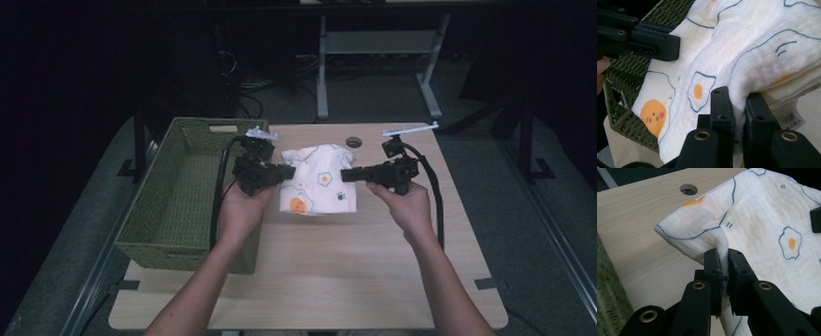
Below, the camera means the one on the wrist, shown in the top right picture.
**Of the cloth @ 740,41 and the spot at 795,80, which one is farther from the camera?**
The cloth @ 740,41 is further.

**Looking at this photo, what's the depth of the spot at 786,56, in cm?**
Roughly 9.4 centimetres.

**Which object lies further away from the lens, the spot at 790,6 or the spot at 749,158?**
The spot at 790,6, I'd say.

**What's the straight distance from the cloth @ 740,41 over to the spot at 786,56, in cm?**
My estimate is 3.9 centimetres.

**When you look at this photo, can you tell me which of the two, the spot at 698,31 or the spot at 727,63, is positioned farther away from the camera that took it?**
I'd go with the spot at 698,31.

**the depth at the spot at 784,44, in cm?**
About 9.6 centimetres.

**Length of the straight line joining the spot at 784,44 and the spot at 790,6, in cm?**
Somewhere around 2.3 centimetres.

